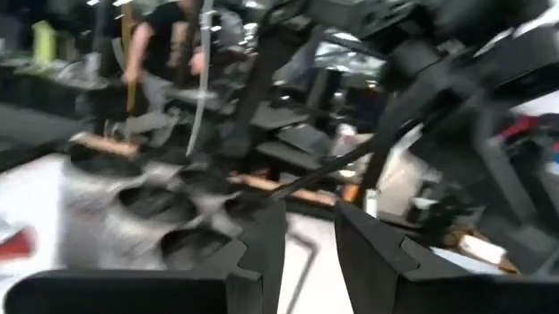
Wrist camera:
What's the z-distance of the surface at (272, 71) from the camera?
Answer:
575 millimetres
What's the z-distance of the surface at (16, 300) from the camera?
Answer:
36 millimetres
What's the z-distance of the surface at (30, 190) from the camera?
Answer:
490 millimetres
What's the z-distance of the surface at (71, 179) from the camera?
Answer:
199 millimetres
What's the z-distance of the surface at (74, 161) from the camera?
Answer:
212 millimetres
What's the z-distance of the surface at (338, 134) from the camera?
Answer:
1095 millimetres
